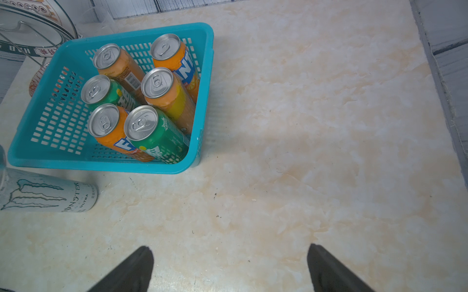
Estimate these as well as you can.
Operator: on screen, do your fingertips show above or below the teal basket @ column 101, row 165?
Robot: below
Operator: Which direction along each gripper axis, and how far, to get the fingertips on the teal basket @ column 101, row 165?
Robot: left by 19.3 centimeters; down by 3.4 centimeters; forward by 14.5 centimeters
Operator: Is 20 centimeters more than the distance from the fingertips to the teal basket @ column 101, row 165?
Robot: nope
